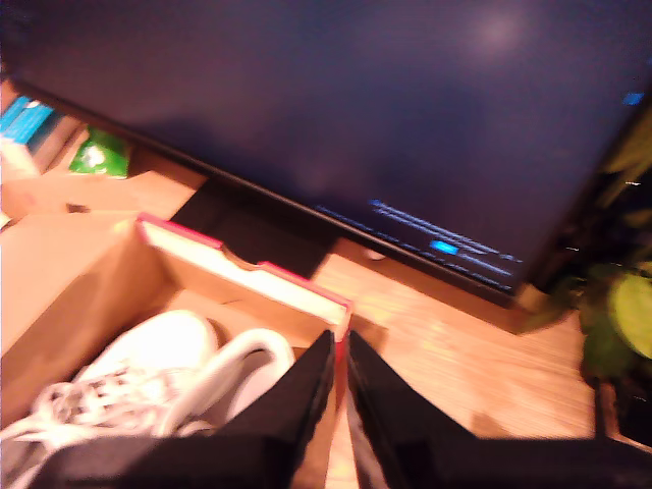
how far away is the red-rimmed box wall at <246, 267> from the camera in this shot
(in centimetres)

About 40.3 centimetres.

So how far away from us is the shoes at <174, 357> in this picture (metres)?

Somewhere near 0.405 metres.

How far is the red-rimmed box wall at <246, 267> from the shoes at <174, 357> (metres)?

Just about 0.100 metres.

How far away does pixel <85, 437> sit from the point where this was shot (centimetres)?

It's 31.5 centimetres away.

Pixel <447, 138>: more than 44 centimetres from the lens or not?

no

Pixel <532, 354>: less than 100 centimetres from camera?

yes

